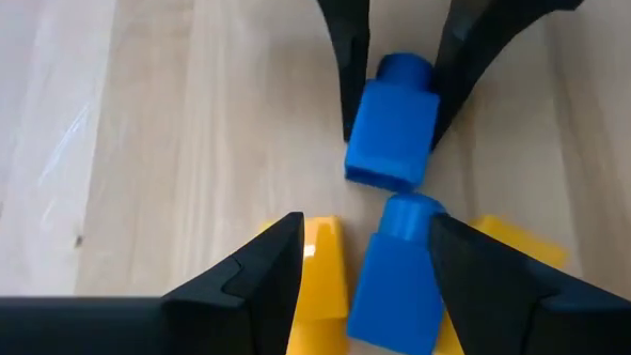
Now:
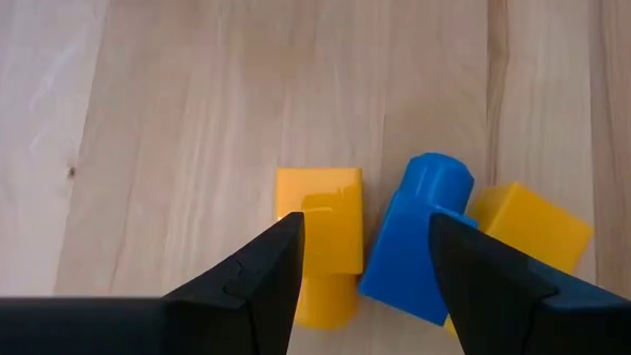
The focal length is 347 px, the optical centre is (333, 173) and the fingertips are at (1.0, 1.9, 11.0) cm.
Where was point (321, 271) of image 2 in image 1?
[309, 316]
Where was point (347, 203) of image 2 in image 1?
[328, 249]
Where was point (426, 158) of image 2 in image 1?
[402, 197]
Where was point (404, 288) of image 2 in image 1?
[389, 325]
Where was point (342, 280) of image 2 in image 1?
[329, 326]
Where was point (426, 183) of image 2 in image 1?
[403, 221]
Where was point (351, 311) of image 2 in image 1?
out of view
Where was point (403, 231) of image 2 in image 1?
[384, 267]
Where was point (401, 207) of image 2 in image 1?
[381, 246]
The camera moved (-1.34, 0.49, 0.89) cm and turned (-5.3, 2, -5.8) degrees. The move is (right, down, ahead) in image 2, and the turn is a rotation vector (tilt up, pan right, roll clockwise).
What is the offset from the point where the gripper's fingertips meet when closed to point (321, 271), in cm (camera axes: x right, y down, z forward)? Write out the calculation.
Match in image 1: (309, 316)
Lens distortion: small
Without the rotation = (309, 316) rotated by (5.3, -2, 5.8) degrees = (285, 277)
Shift in x = 285 − 321 = -36 px
Pixels from centre = 285 − 333 = -48 px
Depth = (focal length × move right − pixels from centre × move ahead) ÷ shift = (347 × (-1.34) − (-48) × 0.89) ÷ (-36) = (-464.98 − (-42.72)) ÷ (-36) = -422.26 ÷ (-36) = 11.7 cm
Right of the camera = (x − centre x) × depth ÷ focal length = (321 − 333) × 11.7 ÷ 347 = -0.4 cm
Down from the camera = (y − centre y) × depth ÷ focal length = (271 − 173) × 11.7 ÷ 347 = 3.3 cm
Offset = (right, down, depth) − fingertips = (-0.4, 3.3, 11.7) − (1.0, 1.9, 11.0) = (-1.4, 1.4, 0.7) cm
Is that point where the fingertips would close? maybe
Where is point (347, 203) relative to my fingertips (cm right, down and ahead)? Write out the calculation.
Match in image 1: (328, 249)
Lens distortion: small
Without the rotation = (328, 249) rotated by (5.3, -2, 5.8) degrees = (310, 215)
Shift in x = 310 − 347 = -37 px
Pixels from centre = 310 − 333 = -23 px
Depth = (focal length × move right − pixels from centre × move ahead) ÷ shift = (347 × (-1.34) − (-23) × 0.89) ÷ (-37) = (-464.98 − (-20.47)) ÷ (-37) = -444.51 ÷ (-37) = 12.0 cm
Right of the camera = (x − centre x) × depth ÷ focal length = (347 − 333) × 12.0 ÷ 347 = 0.5 cm
Down from the camera = (y − centre y) × depth ÷ focal length = (203 − 173) × 12.0 ÷ 347 = 1.0 cm
Offset = (right, down, depth) − fingertips = (0.5, 1.0, 12.0) − (1.0, 1.9, 11.0) = (-0.5, -0.9, 1.0) cm
Is that point where the fingertips would close? maybe
